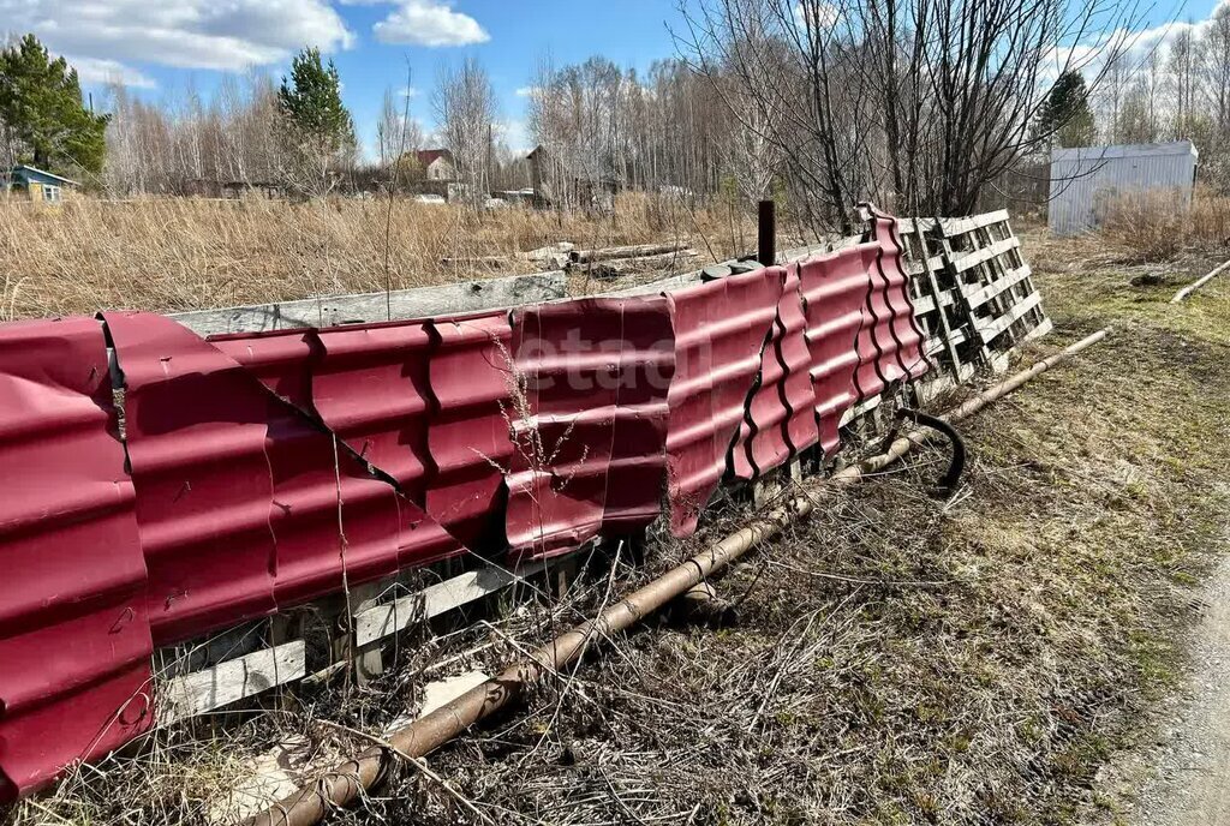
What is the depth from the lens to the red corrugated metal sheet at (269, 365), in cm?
266.8
